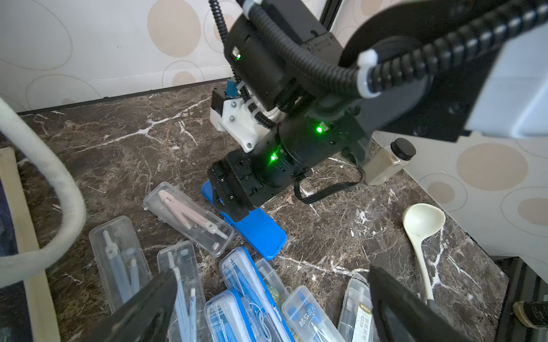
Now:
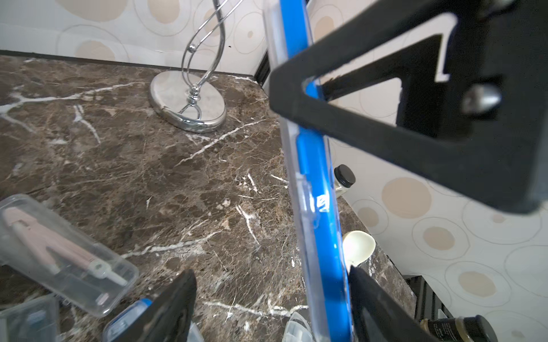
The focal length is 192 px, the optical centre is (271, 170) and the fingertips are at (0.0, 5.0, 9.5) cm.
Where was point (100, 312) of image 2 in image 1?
[215, 253]
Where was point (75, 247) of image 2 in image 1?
[196, 213]
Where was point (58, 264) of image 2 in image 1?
[189, 223]
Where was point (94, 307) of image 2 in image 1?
[212, 250]
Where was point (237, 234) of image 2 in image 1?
[299, 208]
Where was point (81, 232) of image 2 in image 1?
[197, 204]
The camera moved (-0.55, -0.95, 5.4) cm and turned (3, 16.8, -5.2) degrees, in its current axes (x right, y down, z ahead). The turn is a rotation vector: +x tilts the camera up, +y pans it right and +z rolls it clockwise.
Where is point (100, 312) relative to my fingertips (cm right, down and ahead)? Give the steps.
Match in image 1: (215, 253)
Lens distortion: small
Corrected for the turn = (215, 253) rotated by (-3, -16.8, 5.2) degrees = (134, 270)
Parallax in y = 270 − 312 = -42 px
Pixels from centre = 270 − 170 = 100 px
Depth = (focal length × move down − pixels from centre × move ahead) / parallax = (192 × (-0.95) − 100 × 5.4) / (-42) = (-182.4 − 540) / (-42) = -722.4 / (-42) = 17.2 cm
Right of the camera ≈ -15.4 cm
Down from the camera ≈ 11.9 cm
From the fingertips = (right, down, depth) − fingertips = (-15.4, 11.9, 17.2) − (0.0, 5.0, 9.5) = (-15.4, 6.9, 7.7) cm
Between the fingers? no
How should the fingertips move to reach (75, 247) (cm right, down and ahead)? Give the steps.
Match in image 1: (196, 213)
Lens distortion: small
Corrected for the turn = (196, 213) rotated by (-3, -16.8, 5.2) degrees = (113, 222)
Parallax in x = 113 − 75 = 38 px
Pixels from centre = 113 − 271 = -158 px
Depth = (focal length × move right − pixels from centre × move ahead) / parallax = (192 × (-0.55) − (-158) × 5.4) / 38 = (-105.6 − (-853.2)) / 38 = 747.6 / 38 = 19.7 cm
Right of the camera ≈ -20.2 cm
Down from the camera ≈ 7.4 cm
From the fingertips = (right, down, depth) − fingertips = (-20.2, 7.4, 19.7) − (0.0, 5.0, 9.5) = (-20.2, 2.4, 10.2) cm
Between the fingers? no
